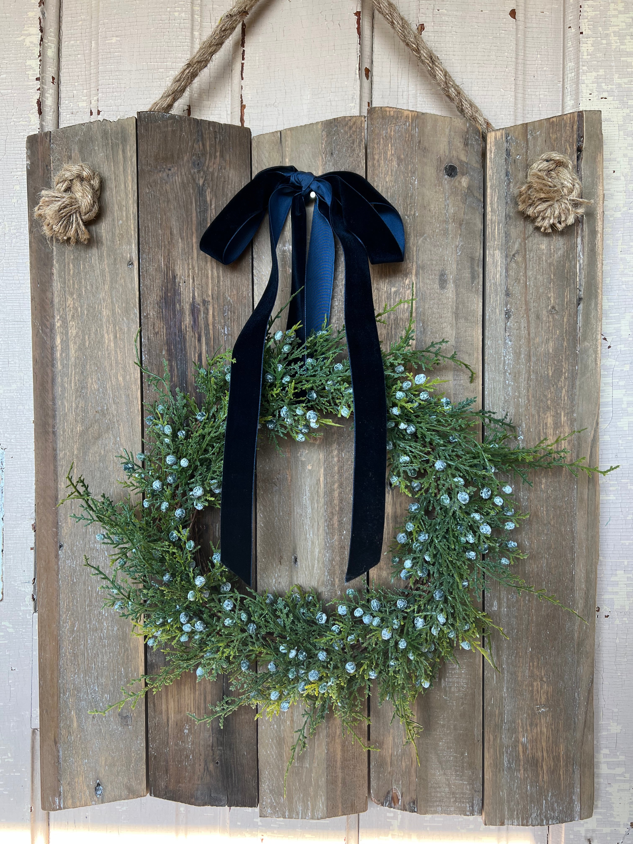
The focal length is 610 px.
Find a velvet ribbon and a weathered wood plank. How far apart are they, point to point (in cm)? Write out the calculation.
Velvet ribbon: at (311, 311), depth ≈ 54.1 cm
Weathered wood plank: at (544, 406), depth ≈ 54.0 cm
Offset in the image plane ≈ 22.4 cm
Depth offset = 54.1 - 54.0 = 0.1 cm
Distance = √(offset in the image plane² + depth offset²) = √(22.4² + 0.1²) = 22.4 cm
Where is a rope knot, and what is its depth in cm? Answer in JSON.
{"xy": [552, 193], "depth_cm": 51.9}
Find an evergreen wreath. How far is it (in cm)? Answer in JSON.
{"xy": [296, 617], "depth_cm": 52.6}
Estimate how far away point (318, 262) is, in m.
0.55
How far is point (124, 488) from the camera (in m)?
0.56
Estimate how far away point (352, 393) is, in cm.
49.6
